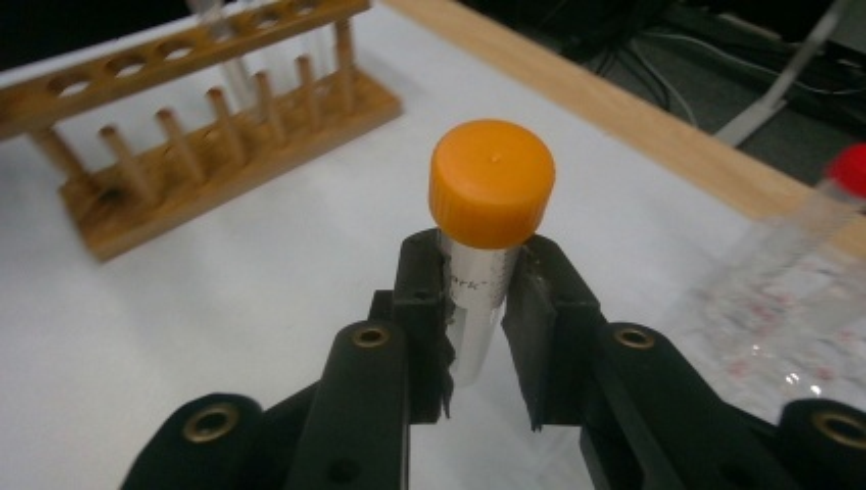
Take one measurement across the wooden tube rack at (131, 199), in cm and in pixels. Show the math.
True size ≈ 22.5 cm
Edges: (63, 171), (366, 73)
Size in the image = sqrt((366 - 63)^2 + (171 - 73)^2) = 318 px
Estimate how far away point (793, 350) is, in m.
0.18
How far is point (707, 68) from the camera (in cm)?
157.3
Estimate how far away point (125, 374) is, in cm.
23.3
